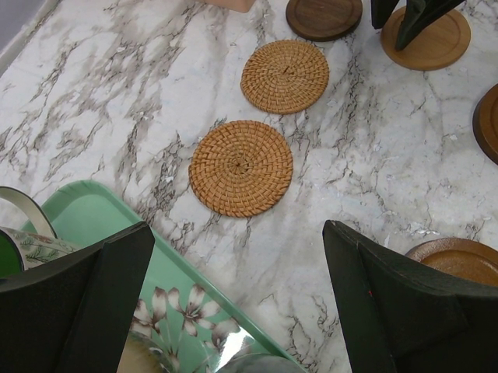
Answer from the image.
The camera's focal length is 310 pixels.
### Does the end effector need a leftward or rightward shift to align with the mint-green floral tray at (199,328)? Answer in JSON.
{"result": "left"}

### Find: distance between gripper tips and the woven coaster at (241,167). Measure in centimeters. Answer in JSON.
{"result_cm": 16.9}

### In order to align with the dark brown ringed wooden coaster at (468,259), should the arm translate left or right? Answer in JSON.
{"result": "right"}

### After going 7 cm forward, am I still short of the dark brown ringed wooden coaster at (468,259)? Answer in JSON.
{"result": false}

